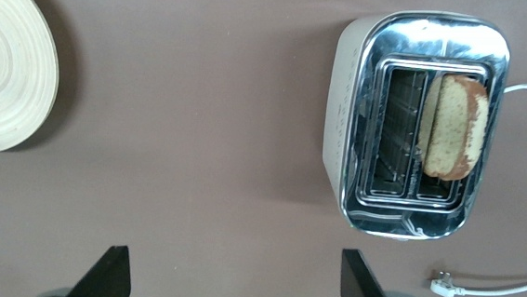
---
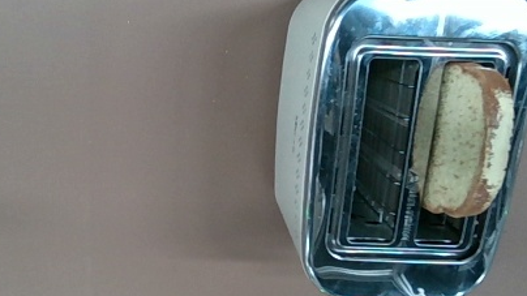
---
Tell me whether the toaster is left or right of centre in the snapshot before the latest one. right
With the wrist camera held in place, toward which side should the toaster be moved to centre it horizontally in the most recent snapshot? left
